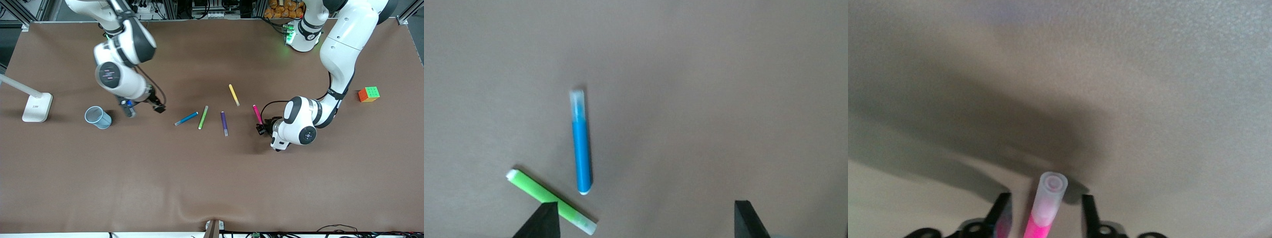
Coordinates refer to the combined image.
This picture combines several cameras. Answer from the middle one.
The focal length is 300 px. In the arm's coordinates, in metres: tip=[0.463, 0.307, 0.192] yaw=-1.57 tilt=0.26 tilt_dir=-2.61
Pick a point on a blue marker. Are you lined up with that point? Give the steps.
Blue marker: at (581, 142)
Spot straight below the gripper: (632, 94)
Error right in the image ~ -0.062 m
Error up in the image ~ -0.050 m
Image right, in the arm's axes = (cos(yaw), sin(yaw)) = (cos(-1.57), sin(-1.57)) = (0.001, -1.000)
Image up, in the arm's axes = (-sin(yaw), cos(yaw)) = (1.000, 0.001)
Move = error right * image right + error up * image up = -0.062 * (0.001, -1.000) + (-0.050) * (1.000, 0.001) = (-0.050, 0.062) m
Goal = tip + move = (0.463, 0.307) + (-0.050, 0.062) = (0.413, 0.369) m
Distance to move = sqrt((-0.050)**2 + 0.062**2) = 0.080 m
Lined up (within 0.02 m)? 0.080 >= 0.02, so no
